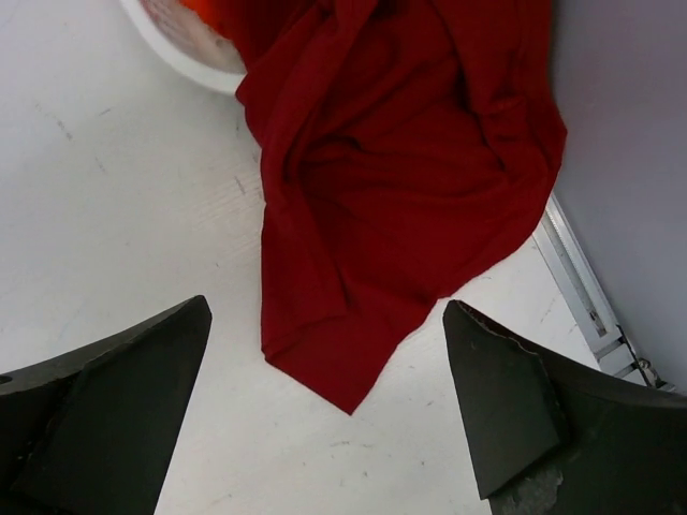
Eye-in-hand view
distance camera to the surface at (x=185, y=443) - 34.1 cm.
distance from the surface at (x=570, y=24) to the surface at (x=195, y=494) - 45.1 cm.
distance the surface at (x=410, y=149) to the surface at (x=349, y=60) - 8.9 cm.
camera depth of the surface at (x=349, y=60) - 23.7 cm.
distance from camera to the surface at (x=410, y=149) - 30.6 cm.
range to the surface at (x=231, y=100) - 31.8 cm.
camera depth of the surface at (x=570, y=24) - 27.7 cm.
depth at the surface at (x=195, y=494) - 34.7 cm.
